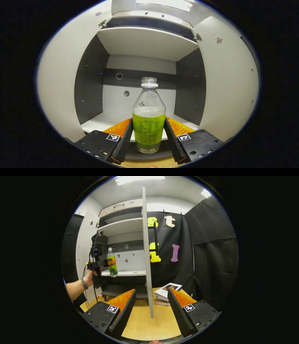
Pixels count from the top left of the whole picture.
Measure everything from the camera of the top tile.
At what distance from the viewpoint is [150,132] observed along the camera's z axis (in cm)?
9.6

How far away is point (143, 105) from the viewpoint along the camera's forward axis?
0.111 metres

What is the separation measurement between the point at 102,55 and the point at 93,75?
13.4 cm

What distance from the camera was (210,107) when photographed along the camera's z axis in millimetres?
196

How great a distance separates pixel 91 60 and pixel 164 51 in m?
0.363

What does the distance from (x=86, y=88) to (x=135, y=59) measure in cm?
33.4

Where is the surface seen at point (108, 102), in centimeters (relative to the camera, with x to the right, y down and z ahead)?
(-25.1, 11.4, 39.2)

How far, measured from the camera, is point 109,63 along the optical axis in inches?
15.82

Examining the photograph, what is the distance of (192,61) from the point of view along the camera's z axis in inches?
12.80

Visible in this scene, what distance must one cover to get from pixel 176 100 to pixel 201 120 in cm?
26.0

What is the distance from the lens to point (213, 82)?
0.198 m

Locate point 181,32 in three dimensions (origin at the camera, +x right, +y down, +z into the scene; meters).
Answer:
(0.184, -0.369, 0.317)

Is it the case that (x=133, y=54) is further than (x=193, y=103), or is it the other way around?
(x=133, y=54)

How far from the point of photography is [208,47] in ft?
0.653

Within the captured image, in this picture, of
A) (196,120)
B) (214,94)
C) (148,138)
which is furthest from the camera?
(196,120)

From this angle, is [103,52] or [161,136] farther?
[103,52]

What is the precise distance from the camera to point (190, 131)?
0.253 feet
